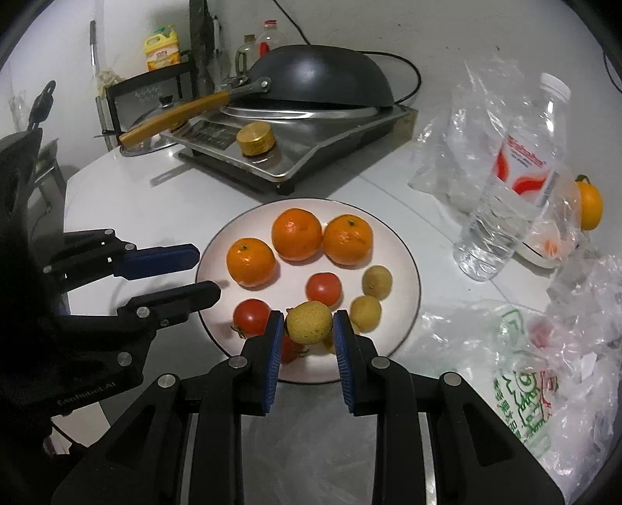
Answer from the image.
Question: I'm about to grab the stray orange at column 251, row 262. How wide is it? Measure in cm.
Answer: 3.8cm

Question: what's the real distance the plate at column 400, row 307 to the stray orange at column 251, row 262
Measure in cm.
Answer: 11.8cm

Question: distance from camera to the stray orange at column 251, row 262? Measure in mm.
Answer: 176mm

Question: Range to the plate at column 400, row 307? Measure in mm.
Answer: 170mm

